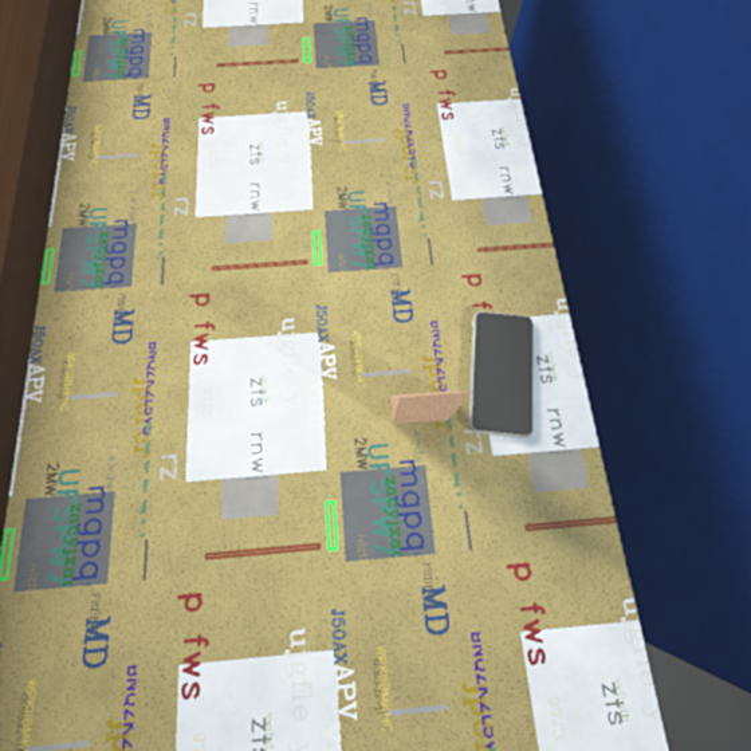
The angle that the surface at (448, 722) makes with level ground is 0 deg.
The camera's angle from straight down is 17 deg.
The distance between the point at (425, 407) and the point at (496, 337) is 0.15 meters.
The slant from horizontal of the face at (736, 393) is 90 deg.
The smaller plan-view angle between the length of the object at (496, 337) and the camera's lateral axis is 84 deg.
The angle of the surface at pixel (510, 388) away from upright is 90 deg.
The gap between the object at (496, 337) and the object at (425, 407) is 0.02 meters.
